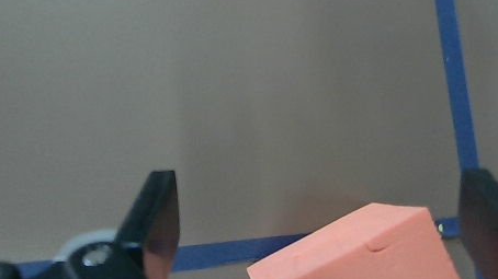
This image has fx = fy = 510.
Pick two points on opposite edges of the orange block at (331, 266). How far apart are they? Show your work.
Physical size: about 7.9 cm
Endpoints: (250, 266), (453, 266)
Size in the image = 453 - 250 = 203 px
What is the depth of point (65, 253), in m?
0.20
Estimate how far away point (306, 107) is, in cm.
24.1
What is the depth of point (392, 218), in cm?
18.0
